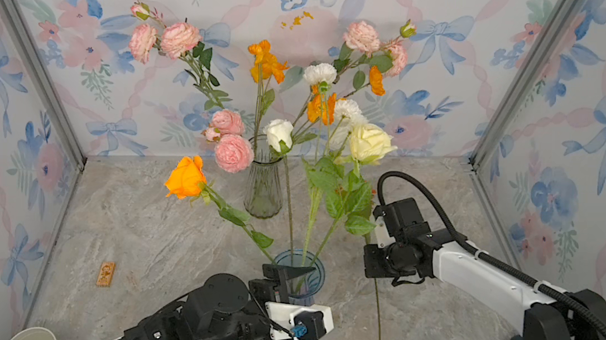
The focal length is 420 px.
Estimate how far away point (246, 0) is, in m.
0.922
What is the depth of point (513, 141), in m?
1.118
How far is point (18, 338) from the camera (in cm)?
79.1
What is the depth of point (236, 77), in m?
1.059
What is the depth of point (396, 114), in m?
1.152
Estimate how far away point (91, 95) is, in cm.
109.8
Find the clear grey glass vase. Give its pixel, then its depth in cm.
(263, 191), 102.7 cm
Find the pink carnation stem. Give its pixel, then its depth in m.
(234, 152), 0.776 m
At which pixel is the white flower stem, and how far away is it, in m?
(339, 116), 0.769 m
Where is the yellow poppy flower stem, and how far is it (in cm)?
(265, 67), 86.3 cm
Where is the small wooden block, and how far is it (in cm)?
(106, 270), 98.8 cm
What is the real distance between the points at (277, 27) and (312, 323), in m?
0.718
